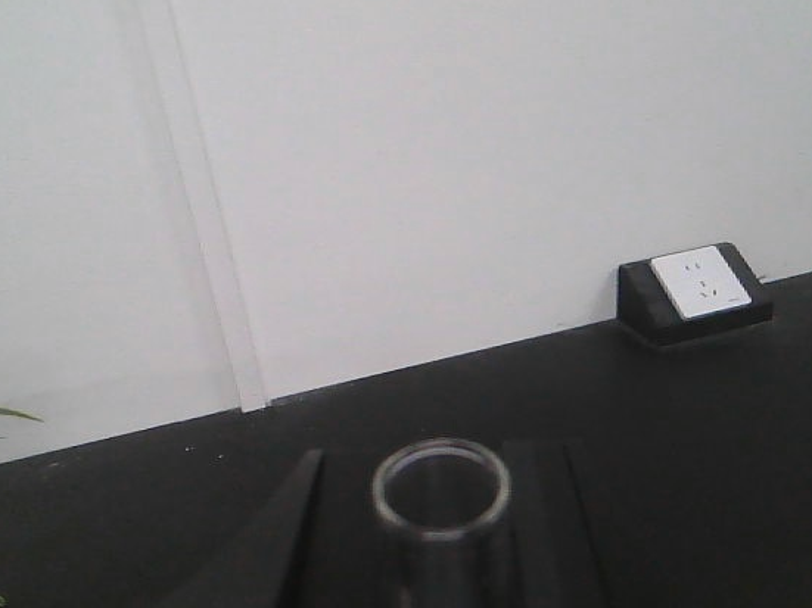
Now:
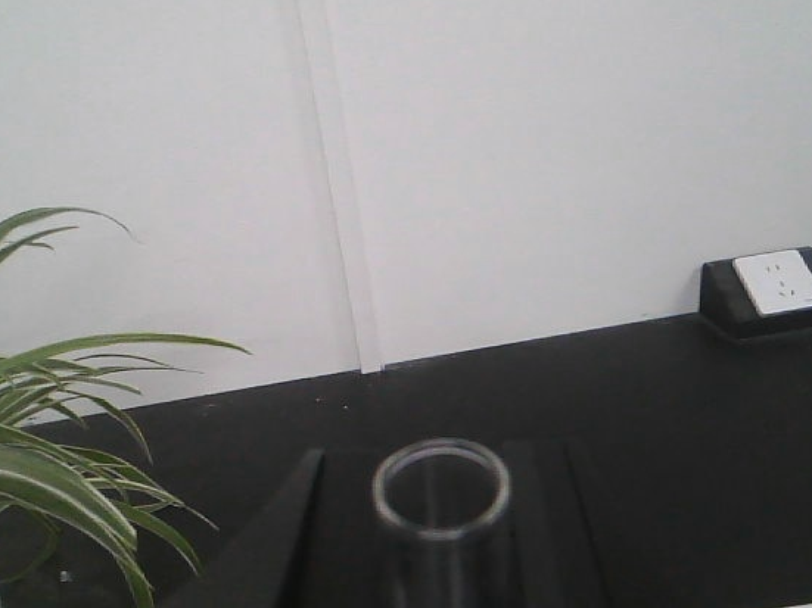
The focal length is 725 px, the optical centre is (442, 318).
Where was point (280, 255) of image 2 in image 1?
[131, 279]
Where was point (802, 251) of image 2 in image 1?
[720, 247]
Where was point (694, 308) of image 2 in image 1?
[612, 314]
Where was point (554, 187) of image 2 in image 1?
[453, 187]
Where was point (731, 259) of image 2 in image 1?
[648, 260]
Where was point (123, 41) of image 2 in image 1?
out of view
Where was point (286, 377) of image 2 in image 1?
[150, 423]
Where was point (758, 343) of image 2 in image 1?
[682, 350]
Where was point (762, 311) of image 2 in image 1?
[685, 314]
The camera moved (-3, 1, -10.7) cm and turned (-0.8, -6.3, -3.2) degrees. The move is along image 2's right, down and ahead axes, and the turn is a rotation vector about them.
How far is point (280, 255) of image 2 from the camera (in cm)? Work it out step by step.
Match in image 1: (131, 279)
Lens distortion: small
Without the rotation = (131, 279) rotated by (0.8, 6.3, 3.2) degrees = (224, 256)
Shift in x = 224 - 280 = -56 px
Pixels from centre = 224 - 442 = -218 px
Depth = (focal length * move right - pixels from centre * move ahead) / shift = (725 * (-3) - (-218) * (-10.7)) / (-56) = (-2175 - 2332.6) / (-56) = -4507.6 / (-56) = 80.5 cm
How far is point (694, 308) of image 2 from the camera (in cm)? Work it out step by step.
Match in image 1: (612, 314)
Lens distortion: small
Without the rotation = (612, 314) rotated by (0.8, 6.3, 3.2) degrees = (699, 316)
Shift in y = 316 - 308 = 8 px, too small to triangulate
Depth ≈ 94.3 cm
